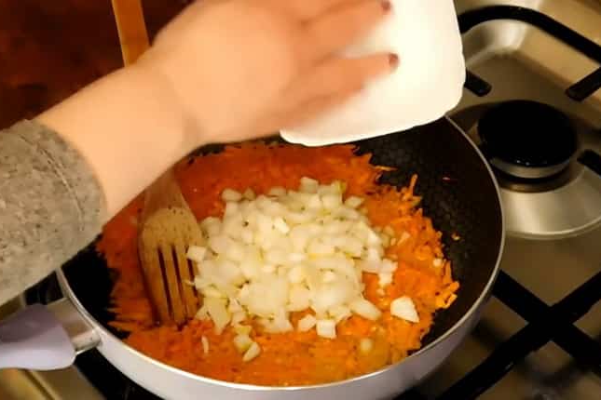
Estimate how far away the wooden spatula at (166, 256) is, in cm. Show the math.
Endpoints: (170, 170), (170, 324)
True size ~ 12.1 cm
Size in the image = 324 - 170 = 154 px
Focal length ~ 890 px
Depth = focal length * true size / size in the image = 890 * 12.1 / 154 = 69.9 cm
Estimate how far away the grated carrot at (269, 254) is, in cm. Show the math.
Endpoints: (106, 263), (448, 263)
True size ~ 27.9 cm
Size in the image = 448 - 106 = 342 px
Depth = focal length * true size / size in the image = 890 * 27.9 / 342 = 72.6 cm
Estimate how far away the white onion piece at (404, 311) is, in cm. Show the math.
Endpoints: (390, 311), (417, 311)
True size ~ 2.2 cm
Size in the image = 417 - 390 = 27 px
Depth = focal length * true size / size in the image = 890 * 2.2 / 27 = 72.5 cm
